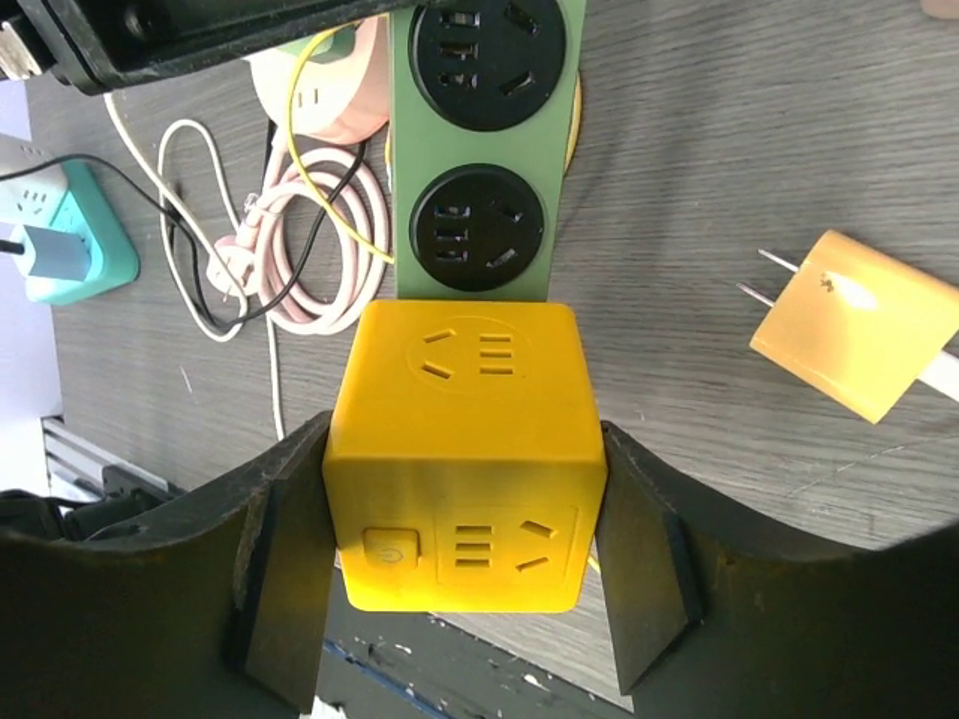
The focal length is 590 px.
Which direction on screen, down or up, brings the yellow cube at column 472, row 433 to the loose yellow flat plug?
up
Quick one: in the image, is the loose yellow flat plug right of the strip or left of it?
right
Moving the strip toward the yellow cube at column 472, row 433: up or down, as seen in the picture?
down
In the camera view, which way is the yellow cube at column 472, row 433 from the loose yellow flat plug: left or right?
left
